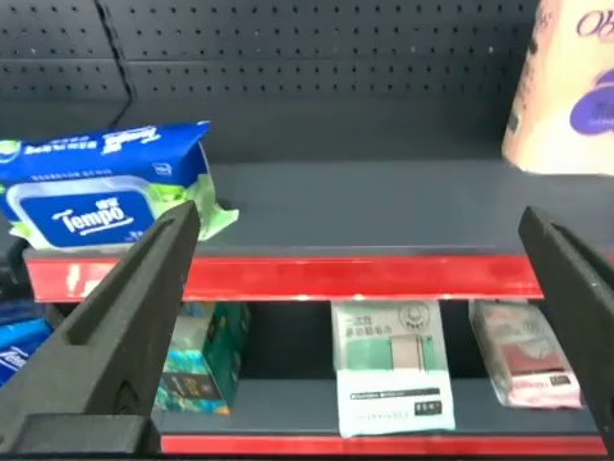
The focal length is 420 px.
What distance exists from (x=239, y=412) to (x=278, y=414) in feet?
0.21

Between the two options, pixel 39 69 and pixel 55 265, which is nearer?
pixel 55 265

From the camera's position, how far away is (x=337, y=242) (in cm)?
36.3

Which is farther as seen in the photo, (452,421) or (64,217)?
(452,421)

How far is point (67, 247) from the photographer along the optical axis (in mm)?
383

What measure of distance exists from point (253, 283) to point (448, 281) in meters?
0.17

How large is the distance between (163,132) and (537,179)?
35.8 centimetres

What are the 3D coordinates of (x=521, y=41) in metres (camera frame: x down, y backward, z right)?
(-0.243, -0.521, 0.276)

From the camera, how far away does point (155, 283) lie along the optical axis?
0.10 m

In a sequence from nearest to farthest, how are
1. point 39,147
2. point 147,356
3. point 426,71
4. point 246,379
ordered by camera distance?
point 147,356, point 39,147, point 426,71, point 246,379

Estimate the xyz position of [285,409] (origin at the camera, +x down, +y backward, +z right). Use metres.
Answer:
(0.296, -0.689, -0.034)

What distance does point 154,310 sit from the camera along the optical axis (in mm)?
94

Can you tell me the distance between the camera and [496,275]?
0.34 metres

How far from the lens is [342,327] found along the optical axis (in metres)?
0.67

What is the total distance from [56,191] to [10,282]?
0.419ft

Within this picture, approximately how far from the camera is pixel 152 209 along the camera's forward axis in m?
0.35

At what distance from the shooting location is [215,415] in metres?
0.69

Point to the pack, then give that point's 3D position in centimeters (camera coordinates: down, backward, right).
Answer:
(606, 90), at (-12.4, -35.3, 26.6)
